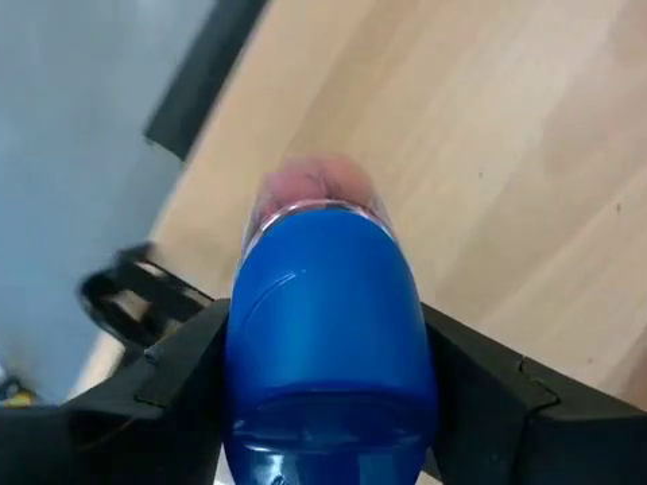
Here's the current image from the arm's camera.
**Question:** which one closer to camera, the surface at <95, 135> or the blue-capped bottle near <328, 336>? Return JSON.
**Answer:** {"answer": "blue-capped bottle near <328, 336>"}

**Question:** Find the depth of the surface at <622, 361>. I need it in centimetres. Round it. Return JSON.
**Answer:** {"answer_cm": 19}

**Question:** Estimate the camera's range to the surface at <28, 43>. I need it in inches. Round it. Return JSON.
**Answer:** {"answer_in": 38}

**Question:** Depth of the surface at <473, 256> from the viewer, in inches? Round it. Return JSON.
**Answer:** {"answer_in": 7}

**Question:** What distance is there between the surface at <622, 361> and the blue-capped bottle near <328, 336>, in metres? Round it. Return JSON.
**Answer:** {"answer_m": 0.17}

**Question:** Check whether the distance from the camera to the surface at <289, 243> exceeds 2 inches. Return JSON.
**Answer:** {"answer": true}

